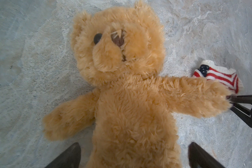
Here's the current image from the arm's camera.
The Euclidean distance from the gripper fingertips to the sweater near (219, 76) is 32.1 cm.
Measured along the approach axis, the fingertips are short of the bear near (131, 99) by 4.1 cm.
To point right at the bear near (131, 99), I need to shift 0.1 cm to the left and 1.9 cm up.
